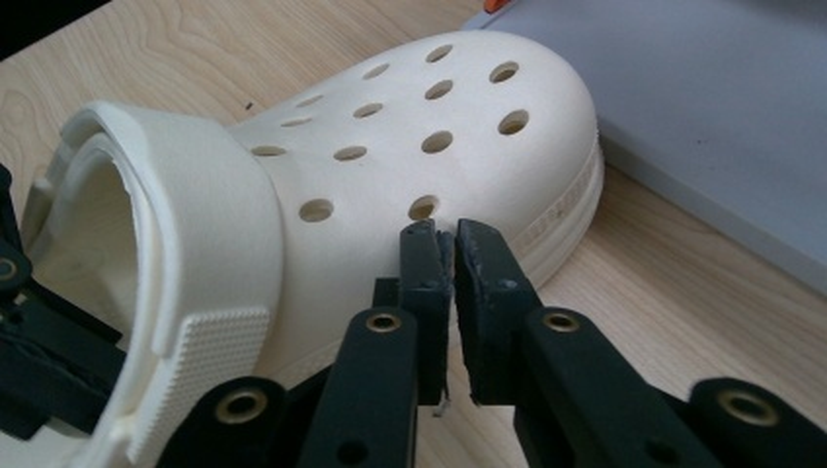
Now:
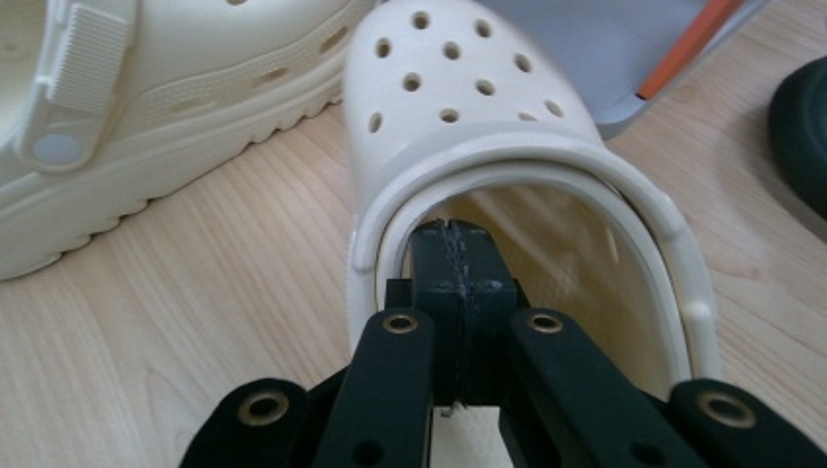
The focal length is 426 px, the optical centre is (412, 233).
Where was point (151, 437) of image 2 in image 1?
out of view
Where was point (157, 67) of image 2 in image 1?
[299, 340]
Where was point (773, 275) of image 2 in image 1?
out of view
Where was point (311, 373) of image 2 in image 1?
out of view
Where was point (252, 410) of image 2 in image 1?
on the gripper
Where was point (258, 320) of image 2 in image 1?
out of view
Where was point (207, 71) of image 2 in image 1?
hidden
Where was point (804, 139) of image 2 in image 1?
out of view
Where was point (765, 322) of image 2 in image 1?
out of view
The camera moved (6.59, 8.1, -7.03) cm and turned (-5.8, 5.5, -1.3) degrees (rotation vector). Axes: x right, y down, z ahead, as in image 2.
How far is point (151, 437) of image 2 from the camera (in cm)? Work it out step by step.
In image 1: out of view, so can't triangulate
Depth by eye: about 17.1 cm
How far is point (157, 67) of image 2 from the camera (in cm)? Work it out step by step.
In image 1: (299, 340)
Lens distortion: small
With the camera's turn undone = (299, 340) rotated by (5.8, -5.5, 1.3) degrees = (255, 295)
Parallax in y = 295 - 67 = 228 px
Pixels from centre = 295 - 233 = 62 px
Depth = (focal length * move down - pixels from centre * move ahead) / parallax = (426 * 8.1 - 62 * (-7.03)) / 228 = (3450.6 - (-435.86)) / 228 = 3886.46 / 228 = 17.0 cm
